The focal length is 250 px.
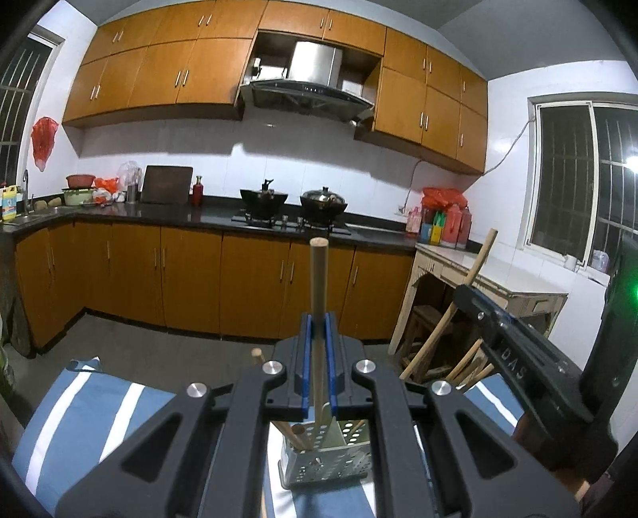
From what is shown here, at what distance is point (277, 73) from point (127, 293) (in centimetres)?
191.4

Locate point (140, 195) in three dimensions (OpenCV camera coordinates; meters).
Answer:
(-1.412, -0.508, 1.517)

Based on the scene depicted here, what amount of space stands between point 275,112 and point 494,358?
194.4 centimetres

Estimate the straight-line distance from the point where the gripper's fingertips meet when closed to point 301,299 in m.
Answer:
1.342

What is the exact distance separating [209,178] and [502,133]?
240.8 centimetres

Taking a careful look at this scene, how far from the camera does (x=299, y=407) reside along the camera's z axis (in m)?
0.062

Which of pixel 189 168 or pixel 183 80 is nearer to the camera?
pixel 183 80

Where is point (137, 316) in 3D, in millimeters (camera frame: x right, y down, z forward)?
(-1207, 382, 1274)

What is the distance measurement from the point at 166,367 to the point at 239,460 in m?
1.423

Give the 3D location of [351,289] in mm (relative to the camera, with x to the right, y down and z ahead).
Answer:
(208, 185, 1497)

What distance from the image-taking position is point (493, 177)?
1.575 m

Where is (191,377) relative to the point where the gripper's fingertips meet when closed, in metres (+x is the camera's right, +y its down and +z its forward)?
(-0.671, 0.587, 0.933)

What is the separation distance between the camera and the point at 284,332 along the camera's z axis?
1.511 metres

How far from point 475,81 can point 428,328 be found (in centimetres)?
214.5

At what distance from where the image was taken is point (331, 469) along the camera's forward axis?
0.215m

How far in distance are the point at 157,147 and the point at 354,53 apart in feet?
5.428

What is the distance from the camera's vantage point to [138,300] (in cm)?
124.4

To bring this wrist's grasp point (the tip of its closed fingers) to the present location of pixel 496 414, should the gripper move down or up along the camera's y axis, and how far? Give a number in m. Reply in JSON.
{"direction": "down", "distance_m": 0.327}

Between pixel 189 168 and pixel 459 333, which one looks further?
pixel 189 168

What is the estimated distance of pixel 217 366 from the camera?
1204 mm

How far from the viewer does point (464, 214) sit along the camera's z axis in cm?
174.5

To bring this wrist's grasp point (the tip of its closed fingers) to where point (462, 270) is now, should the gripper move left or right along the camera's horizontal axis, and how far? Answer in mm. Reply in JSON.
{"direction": "right", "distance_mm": 688}

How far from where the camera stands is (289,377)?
75 millimetres

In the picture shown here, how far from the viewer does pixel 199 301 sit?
1332 mm
